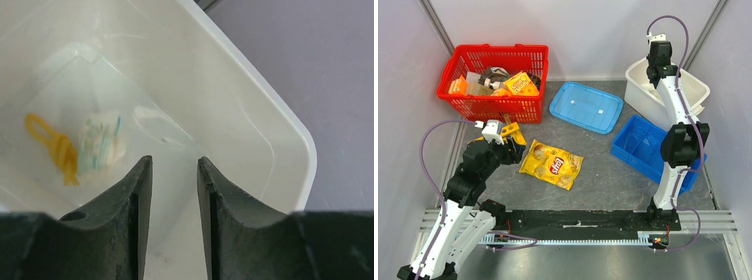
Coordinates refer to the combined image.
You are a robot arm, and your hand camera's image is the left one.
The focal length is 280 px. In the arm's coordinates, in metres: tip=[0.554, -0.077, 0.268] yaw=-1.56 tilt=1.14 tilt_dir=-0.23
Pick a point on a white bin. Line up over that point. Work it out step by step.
White bin: pixel (264, 129)
Where the gripper would land: (89, 176)
Offset right in the image ≈ 0.175 m
Offset up in the image ≈ 0.052 m
Image right, in the arm's axes = (cos(yaw), sin(yaw)) = (cos(-1.56), sin(-1.56)) = (0.011, -1.000)
Image up, in the arm's axes = (-sin(yaw), cos(yaw)) = (1.000, 0.011)
Move = offset right · image right + offset up · image up = 0.175 · (0.011, -1.000) + 0.052 · (1.000, 0.011) = (0.054, -0.174) m
Goal = tip + move = (0.554, -0.077) + (0.054, -0.174) = (0.608, -0.251) m
Length of the move = √(0.054² + (-0.174)²) = 0.182 m
Lined up before moving (within 0.02 m)? 0.182 ≥ 0.02, so no
